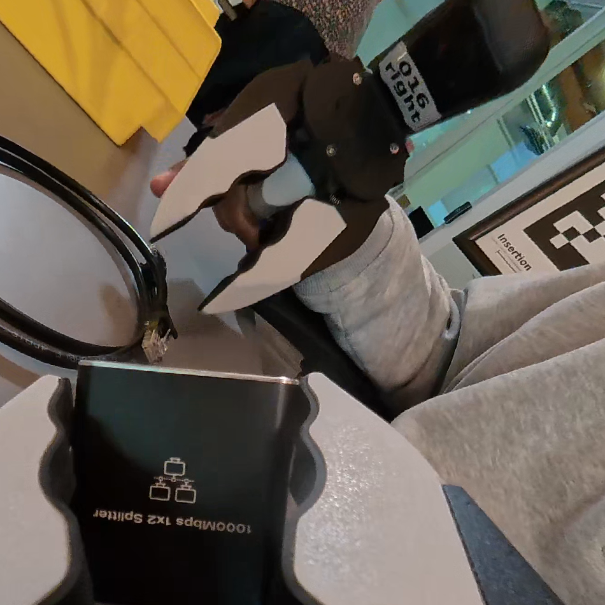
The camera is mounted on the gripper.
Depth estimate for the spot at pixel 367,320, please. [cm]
46.5
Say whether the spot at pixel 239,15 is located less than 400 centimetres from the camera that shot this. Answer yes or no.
Yes
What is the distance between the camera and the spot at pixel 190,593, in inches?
3.9
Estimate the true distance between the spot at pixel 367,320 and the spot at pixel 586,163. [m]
0.688
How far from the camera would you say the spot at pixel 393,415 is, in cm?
53.6
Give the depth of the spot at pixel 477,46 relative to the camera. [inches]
9.9
